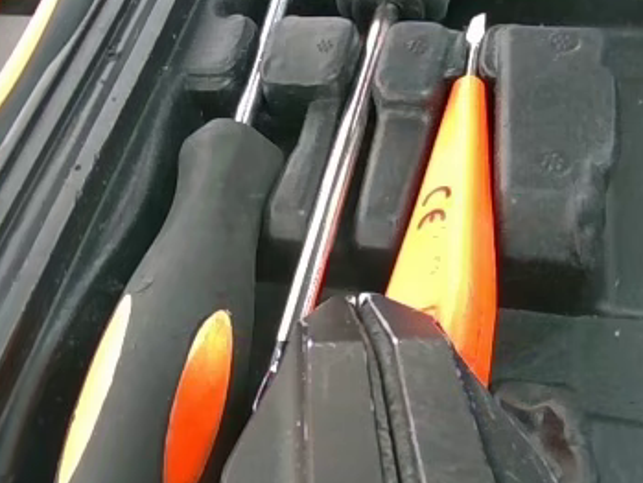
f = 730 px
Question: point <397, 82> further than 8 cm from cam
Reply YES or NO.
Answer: YES

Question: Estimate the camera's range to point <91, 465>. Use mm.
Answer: 94

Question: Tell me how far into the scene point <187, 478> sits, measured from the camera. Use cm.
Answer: 9.9

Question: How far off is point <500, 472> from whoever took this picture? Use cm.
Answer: 6.3

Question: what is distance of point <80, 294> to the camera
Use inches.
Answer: 4.6

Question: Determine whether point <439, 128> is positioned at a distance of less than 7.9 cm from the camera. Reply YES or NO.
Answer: NO

